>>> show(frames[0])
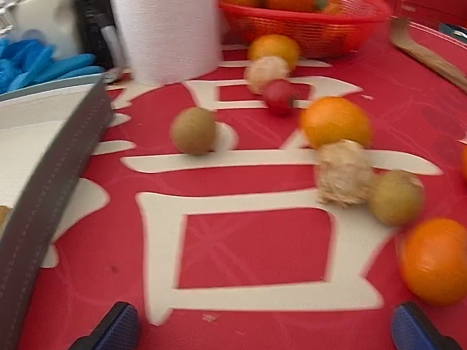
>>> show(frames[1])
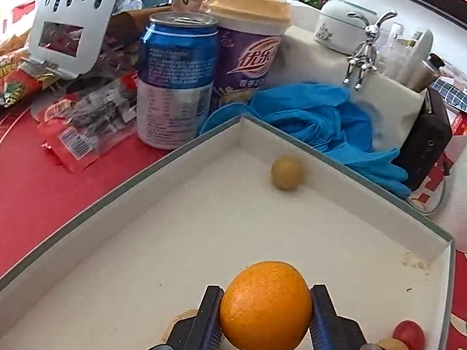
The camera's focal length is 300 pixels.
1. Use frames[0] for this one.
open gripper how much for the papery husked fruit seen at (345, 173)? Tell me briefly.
I'd estimate 2.7 centimeters.
